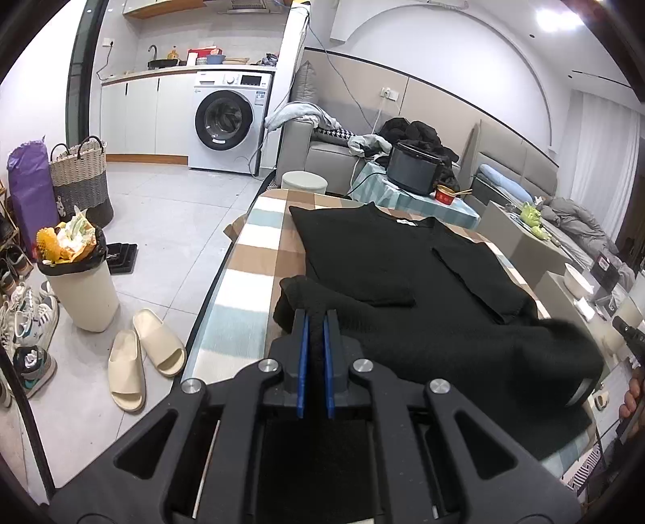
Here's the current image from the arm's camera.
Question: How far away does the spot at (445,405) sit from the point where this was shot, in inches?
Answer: 2.2

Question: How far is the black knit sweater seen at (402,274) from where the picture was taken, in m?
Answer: 0.456

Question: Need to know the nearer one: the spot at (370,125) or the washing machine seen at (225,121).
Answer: washing machine seen at (225,121)

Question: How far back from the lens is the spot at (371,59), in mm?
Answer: 2187

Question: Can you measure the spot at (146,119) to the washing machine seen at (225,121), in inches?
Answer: 40.7

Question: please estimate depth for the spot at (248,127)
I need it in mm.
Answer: 1894

